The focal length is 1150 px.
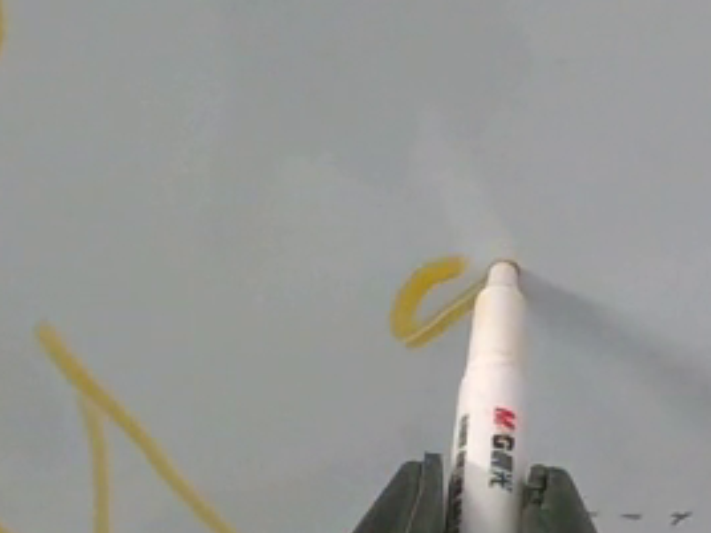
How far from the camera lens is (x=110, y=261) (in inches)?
7.22

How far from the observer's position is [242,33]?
167mm

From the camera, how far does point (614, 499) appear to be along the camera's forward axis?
0.671 ft

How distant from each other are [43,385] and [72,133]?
0.046 m

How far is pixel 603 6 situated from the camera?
6.48 inches

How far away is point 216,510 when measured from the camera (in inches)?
8.26

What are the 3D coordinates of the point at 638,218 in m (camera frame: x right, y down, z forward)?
(0.044, -0.008, 0.176)

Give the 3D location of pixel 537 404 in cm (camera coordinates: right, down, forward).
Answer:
(3.1, 2.4, 19.4)

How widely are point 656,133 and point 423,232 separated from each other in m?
0.039

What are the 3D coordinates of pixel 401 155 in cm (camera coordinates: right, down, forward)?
(0.7, -1.6, 17.5)

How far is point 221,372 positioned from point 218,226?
0.088ft

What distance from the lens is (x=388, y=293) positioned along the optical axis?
7.28 inches

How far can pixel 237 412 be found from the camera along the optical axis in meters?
0.198

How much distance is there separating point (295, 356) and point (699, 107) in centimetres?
7.5

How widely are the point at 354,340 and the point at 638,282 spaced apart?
47 mm

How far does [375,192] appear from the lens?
0.582 ft

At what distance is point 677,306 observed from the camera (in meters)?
0.182

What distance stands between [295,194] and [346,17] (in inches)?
1.09
